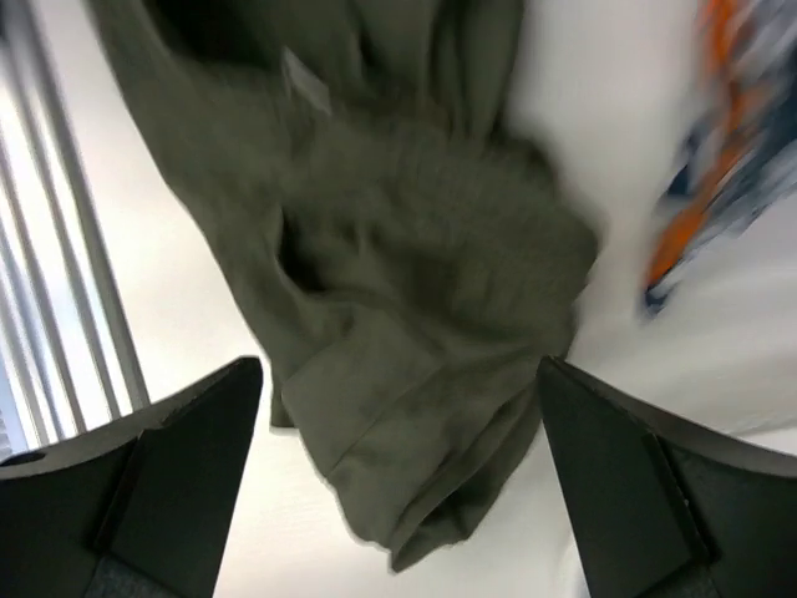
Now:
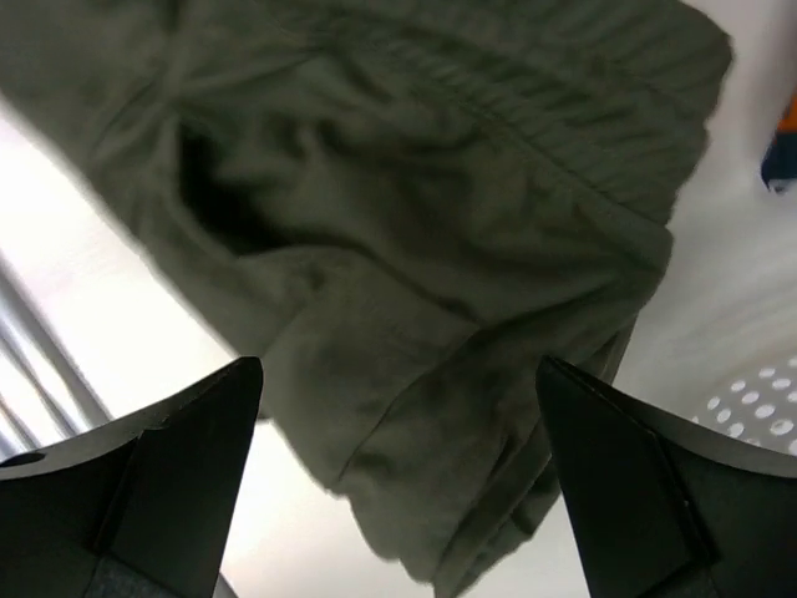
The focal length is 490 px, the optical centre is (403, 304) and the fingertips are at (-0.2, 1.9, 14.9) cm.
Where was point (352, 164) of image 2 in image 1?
[386, 253]
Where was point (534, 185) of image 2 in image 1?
[494, 279]
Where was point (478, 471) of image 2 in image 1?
[430, 464]
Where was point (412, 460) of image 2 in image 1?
[389, 451]
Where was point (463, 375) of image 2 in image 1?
[432, 398]
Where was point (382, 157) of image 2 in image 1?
[406, 252]
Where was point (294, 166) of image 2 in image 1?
[350, 247]
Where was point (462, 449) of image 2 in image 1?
[422, 447]
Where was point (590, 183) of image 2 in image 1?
[526, 281]
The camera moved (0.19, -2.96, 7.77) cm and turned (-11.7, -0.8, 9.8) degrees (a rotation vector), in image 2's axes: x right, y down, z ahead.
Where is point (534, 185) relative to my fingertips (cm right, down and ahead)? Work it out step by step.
Same point in image 1: (494, 279)
Lens distortion: small
With the camera's turn undone = (494, 279) rotated by (11.7, 0.8, -9.8) degrees = (490, 160)
Shift in x = 490 − 534 = -44 px
Pixels from centre = 490 − 403 = 87 px
Depth = (focal length × move right − pixels from centre × move ahead) / shift = (490 × 0.19 − 87 × 7.77) / (-44) = (93.1 − 675.99) / (-44) = -582.89 / (-44) = 13.2 cm
Right of the camera = (x − centre x) × depth / focal length = (534 − 403) × 13.2 / 490 = 3.5 cm
Down from the camera = (y − centre y) × depth / focal length = (185 − 304) × 13.2 / 490 = -3.2 cm
From the fingertips = (right, down, depth) − fingertips = (3.5, -3.2, 13.2) − (-0.2, 1.9, 14.9) = (3.7, -5.1, -1.7) cm
Between the fingers? no
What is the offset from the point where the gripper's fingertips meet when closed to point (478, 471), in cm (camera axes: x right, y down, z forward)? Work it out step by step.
Same point in image 1: (430, 464)
Lens distortion: small
With the camera's turn undone = (430, 464) rotated by (11.7, 0.8, -9.8) degrees = (453, 352)
Shift in y = 352 − 471 = -119 px
Pixels from centre = 352 − 304 = 48 px
Depth = (focal length × move down − pixels from centre × move ahead) / shift = (490 × (-2.96) − 48 × 7.77) / (-119) = (-1450.4 − 372.96) / (-119) = -1823.36 / (-119) = 15.3 cm
Right of the camera = (x − centre x) × depth / focal length = (478 − 403) × 15.3 / 490 = 2.3 cm
Down from the camera = (y − centre y) × depth / focal length = (471 − 304) × 15.3 / 490 = 5.2 cm
From the fingertips = (right, down, depth) − fingertips = (2.3, 5.2, 15.3) − (-0.2, 1.9, 14.9) = (2.5, 3.3, 0.4) cm
Between the fingers? no
